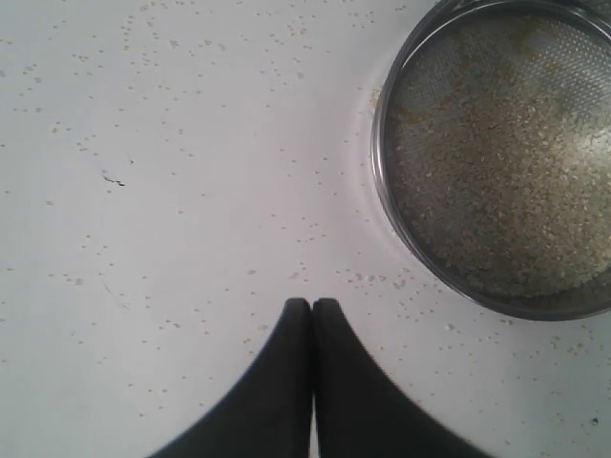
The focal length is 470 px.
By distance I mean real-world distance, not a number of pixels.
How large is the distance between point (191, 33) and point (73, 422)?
0.264 meters

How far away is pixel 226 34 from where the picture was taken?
31.3 cm

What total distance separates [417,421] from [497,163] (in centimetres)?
28.5

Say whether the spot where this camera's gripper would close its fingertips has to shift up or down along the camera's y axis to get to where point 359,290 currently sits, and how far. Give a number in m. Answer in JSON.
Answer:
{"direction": "down", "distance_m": 0.024}

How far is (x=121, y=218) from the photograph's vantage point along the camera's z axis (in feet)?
1.010

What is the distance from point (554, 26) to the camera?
325 millimetres

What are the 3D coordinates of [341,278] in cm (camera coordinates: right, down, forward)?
(2.5, 4.8, 31.7)

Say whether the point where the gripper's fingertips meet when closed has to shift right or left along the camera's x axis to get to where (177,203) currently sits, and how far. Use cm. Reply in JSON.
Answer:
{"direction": "left", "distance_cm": 8.6}

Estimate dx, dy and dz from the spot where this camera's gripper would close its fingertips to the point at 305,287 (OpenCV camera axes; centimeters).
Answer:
(-0.1, 2.2, 19.6)

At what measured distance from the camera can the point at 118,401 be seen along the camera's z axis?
0.309 meters

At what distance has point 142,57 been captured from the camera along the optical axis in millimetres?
309

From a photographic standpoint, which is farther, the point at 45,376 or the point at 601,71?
the point at 601,71

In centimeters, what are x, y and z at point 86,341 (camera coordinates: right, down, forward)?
(-14.1, 8.6, 30.7)

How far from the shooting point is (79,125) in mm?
306

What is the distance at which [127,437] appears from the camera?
1.017 ft

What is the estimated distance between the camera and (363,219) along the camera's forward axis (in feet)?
1.043

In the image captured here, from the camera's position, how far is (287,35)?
0.315 metres

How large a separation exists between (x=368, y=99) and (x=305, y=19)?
68 mm

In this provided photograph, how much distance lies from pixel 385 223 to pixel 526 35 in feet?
0.527

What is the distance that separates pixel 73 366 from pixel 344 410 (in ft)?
0.957

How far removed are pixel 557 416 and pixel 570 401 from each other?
0.046ft

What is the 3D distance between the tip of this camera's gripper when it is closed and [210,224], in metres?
0.203

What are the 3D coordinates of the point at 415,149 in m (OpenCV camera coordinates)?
(0.075, -0.040, 0.319)
